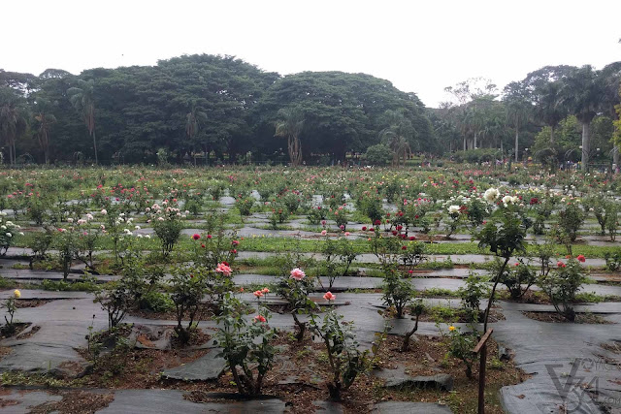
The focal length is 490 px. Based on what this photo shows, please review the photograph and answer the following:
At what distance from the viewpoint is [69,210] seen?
36.5ft

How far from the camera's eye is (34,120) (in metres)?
38.9

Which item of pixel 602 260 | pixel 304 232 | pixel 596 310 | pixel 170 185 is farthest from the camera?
pixel 170 185

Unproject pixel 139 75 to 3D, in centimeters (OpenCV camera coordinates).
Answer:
(-1543, -1189, 4384)

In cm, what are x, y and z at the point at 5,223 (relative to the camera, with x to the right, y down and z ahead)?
(-463, 25, 739)

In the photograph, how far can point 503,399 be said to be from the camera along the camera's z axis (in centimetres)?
362

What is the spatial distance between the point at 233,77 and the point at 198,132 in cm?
805

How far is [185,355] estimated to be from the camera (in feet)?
14.4

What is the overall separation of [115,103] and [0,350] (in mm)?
42751

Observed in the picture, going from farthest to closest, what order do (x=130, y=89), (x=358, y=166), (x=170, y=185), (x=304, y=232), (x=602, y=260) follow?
(x=130, y=89)
(x=358, y=166)
(x=170, y=185)
(x=304, y=232)
(x=602, y=260)

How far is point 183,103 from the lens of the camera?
41.4 meters

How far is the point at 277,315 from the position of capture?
542cm

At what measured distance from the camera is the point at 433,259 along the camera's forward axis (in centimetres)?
789

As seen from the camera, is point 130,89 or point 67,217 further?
point 130,89

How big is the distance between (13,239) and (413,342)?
21.2 feet

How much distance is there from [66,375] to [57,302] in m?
2.08

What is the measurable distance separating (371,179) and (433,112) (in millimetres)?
43932

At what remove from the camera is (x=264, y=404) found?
3514 millimetres

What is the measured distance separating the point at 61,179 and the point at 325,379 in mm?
18629

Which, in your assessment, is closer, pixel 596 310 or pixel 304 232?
pixel 596 310

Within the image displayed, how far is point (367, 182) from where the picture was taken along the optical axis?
19453 millimetres

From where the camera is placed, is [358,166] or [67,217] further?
[358,166]

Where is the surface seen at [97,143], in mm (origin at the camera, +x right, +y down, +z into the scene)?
(-18176, -5382, 41531)
